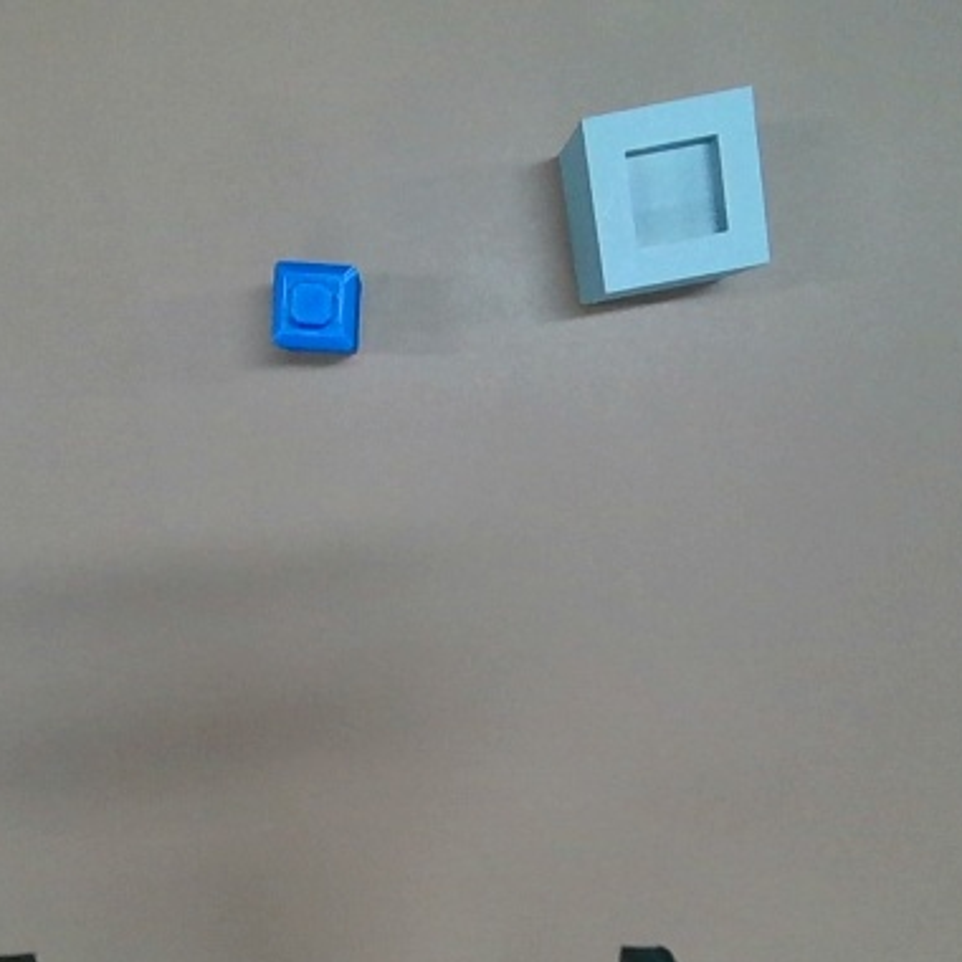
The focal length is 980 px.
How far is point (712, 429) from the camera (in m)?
0.62
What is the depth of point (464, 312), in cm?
60.7
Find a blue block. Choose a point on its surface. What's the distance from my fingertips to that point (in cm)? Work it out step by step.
Where the fingertips would meet: pixel (340, 944), depth ~ 15.5 cm
Blue block: pixel (662, 178), depth ~ 52.1 cm
Forward = object depth - fingertip depth = 52.1 - 15.5 = 36.6 cm
Right of the fingertips ~ 15.0 cm
Down from the fingertips ~ -28.5 cm
Straight-line distance = sqrt(forward**2 + right**2 + down**2) = sqrt(36.6**2 + 15.0**2 + (-28.5)**2) = 48.8 cm
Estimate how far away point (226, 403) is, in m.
0.62
